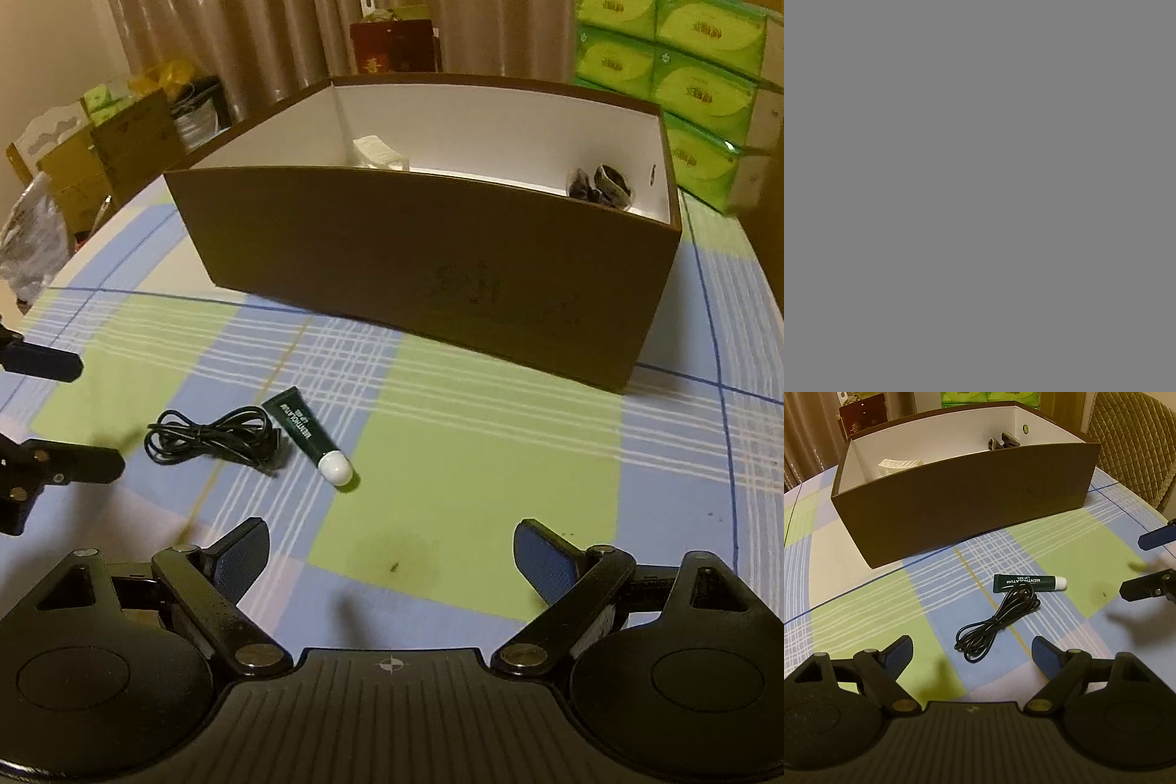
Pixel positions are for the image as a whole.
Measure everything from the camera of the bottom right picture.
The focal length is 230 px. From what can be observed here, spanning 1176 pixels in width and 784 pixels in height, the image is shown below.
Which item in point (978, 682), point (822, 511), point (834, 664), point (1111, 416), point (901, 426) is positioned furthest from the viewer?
point (1111, 416)

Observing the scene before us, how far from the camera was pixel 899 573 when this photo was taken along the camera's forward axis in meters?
0.277

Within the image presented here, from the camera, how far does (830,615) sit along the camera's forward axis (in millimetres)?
244

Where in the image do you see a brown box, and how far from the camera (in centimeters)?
(965, 507), 25.9 centimeters

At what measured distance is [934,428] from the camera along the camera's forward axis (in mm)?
358

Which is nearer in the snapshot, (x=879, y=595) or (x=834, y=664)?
(x=834, y=664)

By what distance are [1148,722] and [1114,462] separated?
3.169 ft

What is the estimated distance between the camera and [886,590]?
26.3 cm

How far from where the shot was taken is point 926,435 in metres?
0.368

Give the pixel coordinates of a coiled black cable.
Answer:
[998,621]

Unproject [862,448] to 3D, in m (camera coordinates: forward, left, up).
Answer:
(0.334, 0.219, 0.260)

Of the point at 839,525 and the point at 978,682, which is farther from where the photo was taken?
the point at 839,525

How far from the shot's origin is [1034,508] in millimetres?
302

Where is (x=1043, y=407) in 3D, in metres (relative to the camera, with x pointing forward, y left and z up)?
(0.640, -0.243, 0.668)

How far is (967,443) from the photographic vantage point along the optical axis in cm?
41.4

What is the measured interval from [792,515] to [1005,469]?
46.4cm

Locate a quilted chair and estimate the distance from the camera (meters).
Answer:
[1141,445], 0.551 meters

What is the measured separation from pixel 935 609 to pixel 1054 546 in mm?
174

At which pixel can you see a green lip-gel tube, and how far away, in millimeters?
(1028,583), 245 millimeters

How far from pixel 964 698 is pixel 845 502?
0.723 ft

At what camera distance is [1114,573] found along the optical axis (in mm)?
266
